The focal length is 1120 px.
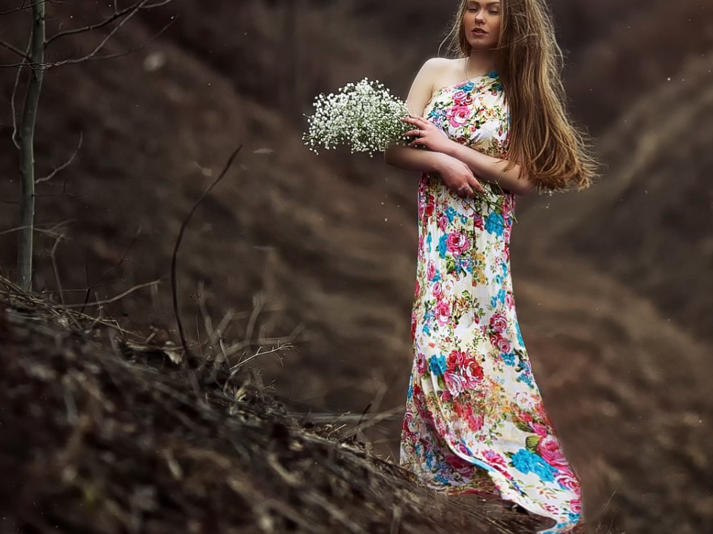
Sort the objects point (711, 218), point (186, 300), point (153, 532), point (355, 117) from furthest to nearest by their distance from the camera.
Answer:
point (711, 218) > point (186, 300) > point (355, 117) > point (153, 532)

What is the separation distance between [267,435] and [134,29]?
12406 mm

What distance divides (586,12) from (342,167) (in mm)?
15501

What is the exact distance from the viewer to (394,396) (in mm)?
9380

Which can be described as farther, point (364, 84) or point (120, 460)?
point (364, 84)

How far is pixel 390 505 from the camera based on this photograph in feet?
10.2

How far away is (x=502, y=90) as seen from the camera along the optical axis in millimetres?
4432

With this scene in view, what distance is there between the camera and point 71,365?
2931 mm

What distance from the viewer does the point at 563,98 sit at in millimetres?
4738

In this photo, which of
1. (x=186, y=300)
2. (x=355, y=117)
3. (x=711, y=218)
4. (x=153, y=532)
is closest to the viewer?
(x=153, y=532)

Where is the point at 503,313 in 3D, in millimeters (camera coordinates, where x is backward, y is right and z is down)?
(-4392, 577, 185)

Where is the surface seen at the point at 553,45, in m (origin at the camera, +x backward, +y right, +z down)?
(-4.49, 0.80, -0.90)

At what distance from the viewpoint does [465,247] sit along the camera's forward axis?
14.3 feet

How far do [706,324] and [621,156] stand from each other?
27.5 ft

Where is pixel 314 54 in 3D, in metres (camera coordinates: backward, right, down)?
(-17.26, -0.65, -3.27)

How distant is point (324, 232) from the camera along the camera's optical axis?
1330 cm

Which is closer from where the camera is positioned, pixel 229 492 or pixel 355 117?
pixel 229 492

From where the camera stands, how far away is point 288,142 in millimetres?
15571

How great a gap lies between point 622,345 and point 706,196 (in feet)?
18.9

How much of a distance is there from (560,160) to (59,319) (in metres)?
1.99

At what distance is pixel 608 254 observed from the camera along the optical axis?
1832 cm

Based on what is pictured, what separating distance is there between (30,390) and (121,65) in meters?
10.9

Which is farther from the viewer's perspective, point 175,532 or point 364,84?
point 364,84
